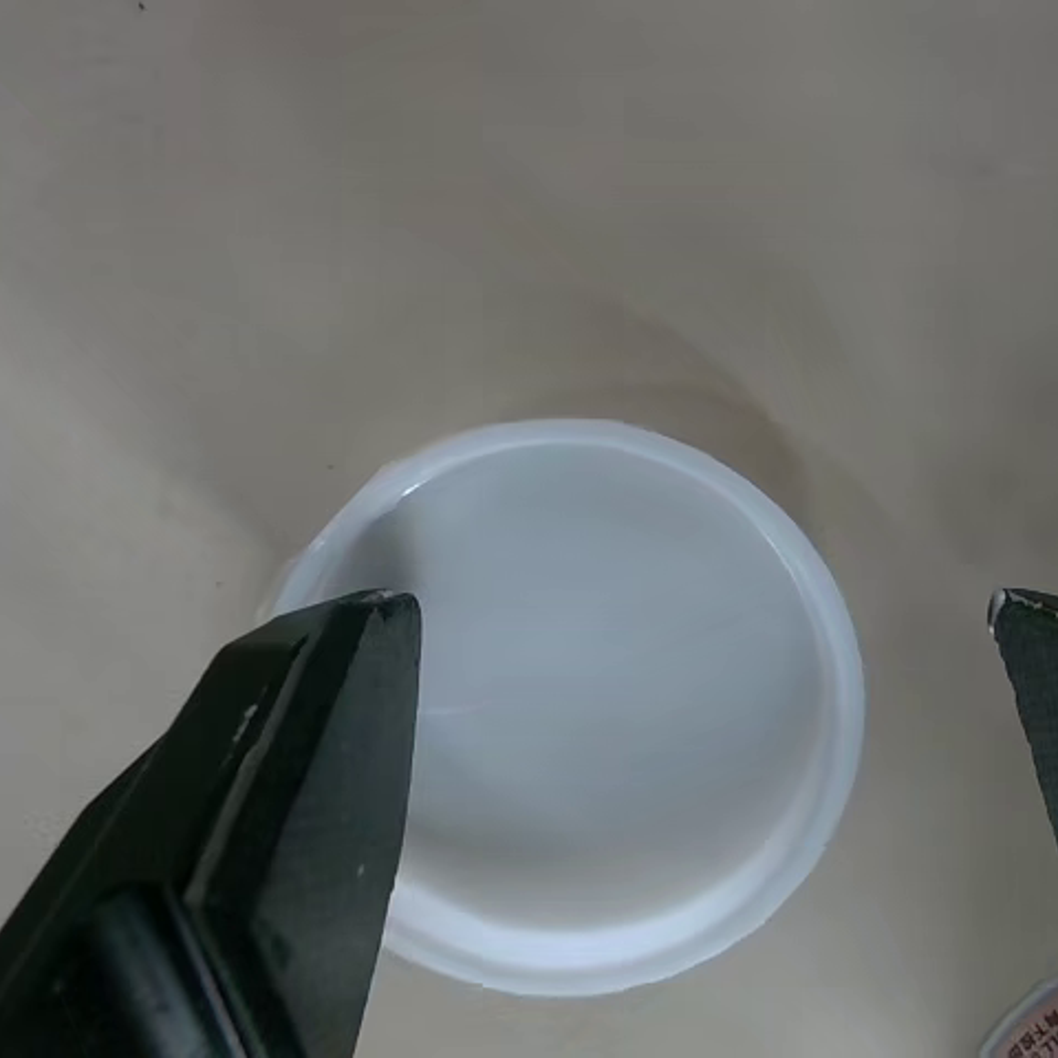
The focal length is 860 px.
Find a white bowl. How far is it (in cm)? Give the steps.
Pixel: (640, 695)
Edges: (497, 425), (681, 970)
Apparent size = sqrt((681 - 497)^2 + (970 - 425)^2) = 575 px
Real size: about 6.7 cm
Distance from the camera = focal length * real size / apparent size = 860 * 6.7 / 575 = 10.0 cm
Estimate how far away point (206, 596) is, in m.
0.107
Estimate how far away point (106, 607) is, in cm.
10.7
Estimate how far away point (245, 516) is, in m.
0.106
